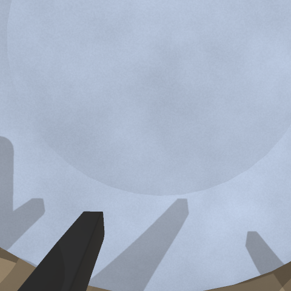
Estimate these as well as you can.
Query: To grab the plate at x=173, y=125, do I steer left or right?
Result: left
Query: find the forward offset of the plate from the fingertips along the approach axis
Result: 11.2 cm
